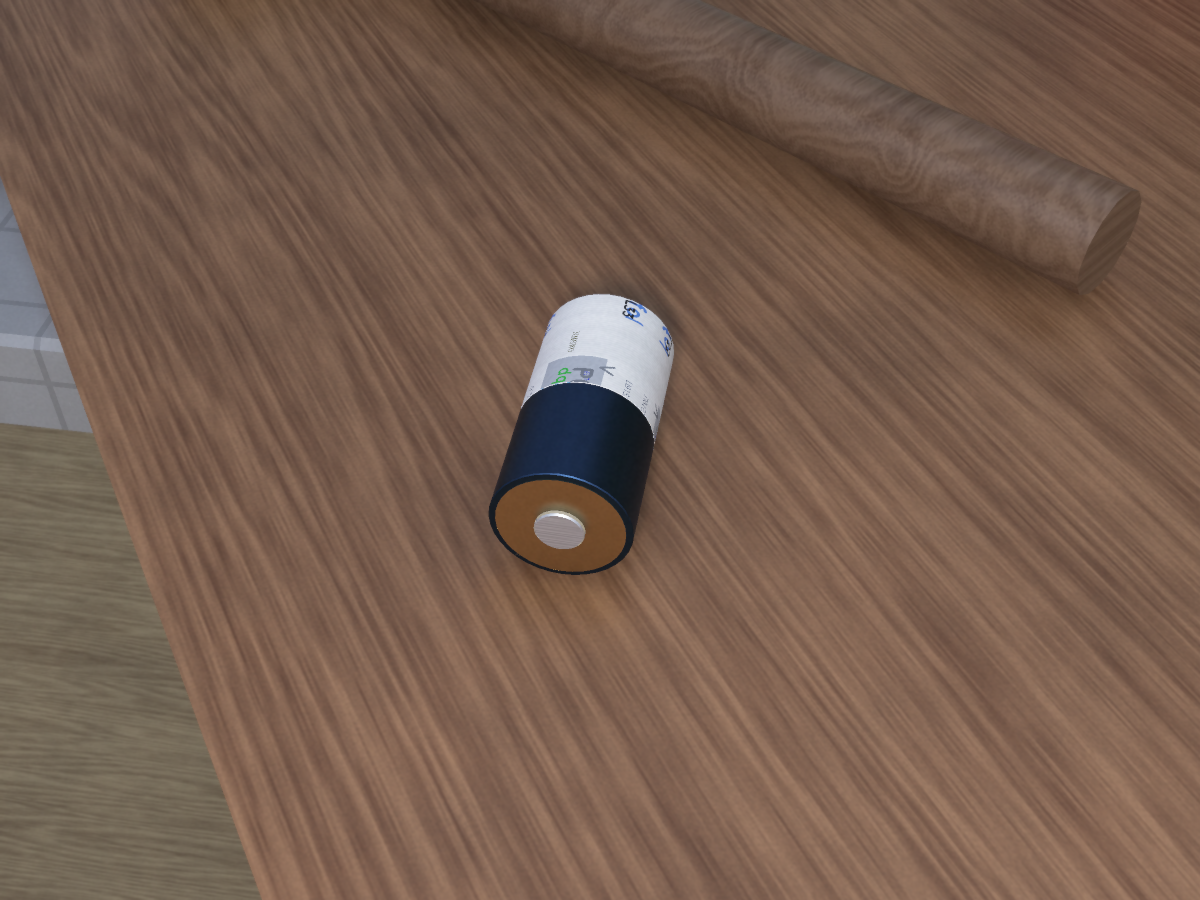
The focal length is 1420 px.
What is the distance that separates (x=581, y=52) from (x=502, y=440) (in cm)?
14.7

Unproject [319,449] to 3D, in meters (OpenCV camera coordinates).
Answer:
(-0.055, 0.000, 0.280)

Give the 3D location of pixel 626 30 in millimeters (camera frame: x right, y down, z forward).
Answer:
(7, -107, 363)

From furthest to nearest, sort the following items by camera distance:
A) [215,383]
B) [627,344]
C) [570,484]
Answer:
[215,383]
[627,344]
[570,484]

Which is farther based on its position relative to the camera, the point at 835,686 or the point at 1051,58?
the point at 1051,58

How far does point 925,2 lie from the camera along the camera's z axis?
413 millimetres

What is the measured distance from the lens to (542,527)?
0.811 ft

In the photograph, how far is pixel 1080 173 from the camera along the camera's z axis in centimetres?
30.5

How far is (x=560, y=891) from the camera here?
0.700 ft

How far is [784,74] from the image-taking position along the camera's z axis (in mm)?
338

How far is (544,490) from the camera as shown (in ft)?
0.795

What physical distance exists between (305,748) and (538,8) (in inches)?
8.91

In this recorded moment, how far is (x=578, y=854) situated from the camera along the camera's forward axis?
0.218 meters

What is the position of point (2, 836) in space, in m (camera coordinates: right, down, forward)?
(-0.436, 0.282, 1.034)

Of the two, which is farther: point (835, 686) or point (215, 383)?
point (215, 383)

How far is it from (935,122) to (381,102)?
0.144m

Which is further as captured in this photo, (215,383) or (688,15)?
(688,15)

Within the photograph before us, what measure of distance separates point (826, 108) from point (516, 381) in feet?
0.338

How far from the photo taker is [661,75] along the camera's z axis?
361 millimetres

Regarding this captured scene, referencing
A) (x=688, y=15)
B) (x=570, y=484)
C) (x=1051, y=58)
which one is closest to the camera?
(x=570, y=484)

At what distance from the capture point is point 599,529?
24.7 cm

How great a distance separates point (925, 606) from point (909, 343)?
73mm
